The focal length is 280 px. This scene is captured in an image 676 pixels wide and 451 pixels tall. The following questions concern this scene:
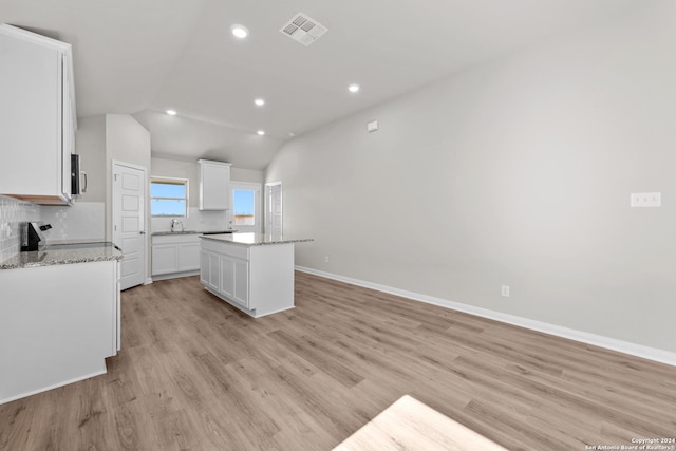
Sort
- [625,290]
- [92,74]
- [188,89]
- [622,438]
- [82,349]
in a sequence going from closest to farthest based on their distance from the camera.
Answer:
[622,438] < [82,349] < [625,290] < [92,74] < [188,89]

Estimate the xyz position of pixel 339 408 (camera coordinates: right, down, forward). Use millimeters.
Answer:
(10, 1187, 1800)

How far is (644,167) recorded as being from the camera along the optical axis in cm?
246

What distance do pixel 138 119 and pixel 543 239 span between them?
6.37 meters

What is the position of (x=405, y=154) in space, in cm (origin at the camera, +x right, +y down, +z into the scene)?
(104, -110, 429)

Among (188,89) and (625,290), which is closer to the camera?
(625,290)

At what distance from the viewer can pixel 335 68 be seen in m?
3.59

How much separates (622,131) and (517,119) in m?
0.91

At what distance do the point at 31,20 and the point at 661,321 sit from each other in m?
5.43

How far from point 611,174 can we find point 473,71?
1931 mm

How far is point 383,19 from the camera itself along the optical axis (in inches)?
107

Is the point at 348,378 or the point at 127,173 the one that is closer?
the point at 348,378

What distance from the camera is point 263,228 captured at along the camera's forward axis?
7.99m

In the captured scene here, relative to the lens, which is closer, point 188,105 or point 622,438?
point 622,438

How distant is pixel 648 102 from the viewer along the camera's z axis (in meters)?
2.44

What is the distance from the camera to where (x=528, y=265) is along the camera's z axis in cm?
309

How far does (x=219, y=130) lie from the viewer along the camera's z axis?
5.86m

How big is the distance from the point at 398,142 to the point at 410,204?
102cm

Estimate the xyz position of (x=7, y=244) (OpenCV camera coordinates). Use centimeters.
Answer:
(-261, 15, 219)

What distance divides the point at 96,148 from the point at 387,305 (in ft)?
16.3

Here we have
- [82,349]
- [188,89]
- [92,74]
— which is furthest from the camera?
[188,89]

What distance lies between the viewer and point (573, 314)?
111 inches

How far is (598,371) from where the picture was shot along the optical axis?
7.28 feet
